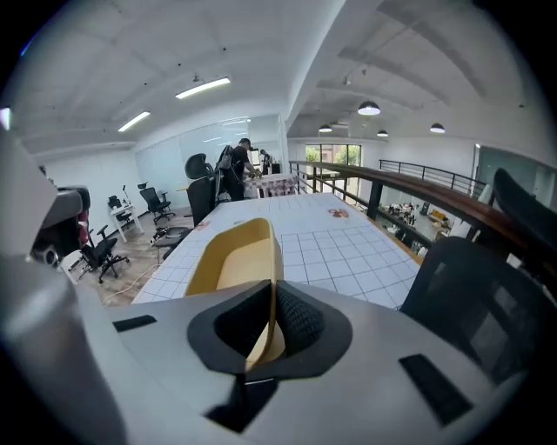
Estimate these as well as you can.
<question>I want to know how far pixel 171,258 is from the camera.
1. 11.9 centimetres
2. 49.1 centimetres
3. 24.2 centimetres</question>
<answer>2</answer>
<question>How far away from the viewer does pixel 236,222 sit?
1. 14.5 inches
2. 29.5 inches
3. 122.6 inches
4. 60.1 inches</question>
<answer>2</answer>
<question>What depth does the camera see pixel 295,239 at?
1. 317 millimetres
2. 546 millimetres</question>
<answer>2</answer>
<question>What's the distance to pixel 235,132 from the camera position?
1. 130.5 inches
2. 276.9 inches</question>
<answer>1</answer>
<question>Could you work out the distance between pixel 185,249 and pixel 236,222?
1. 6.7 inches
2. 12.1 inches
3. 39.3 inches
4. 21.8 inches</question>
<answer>2</answer>
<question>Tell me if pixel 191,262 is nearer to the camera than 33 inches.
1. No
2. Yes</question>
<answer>2</answer>
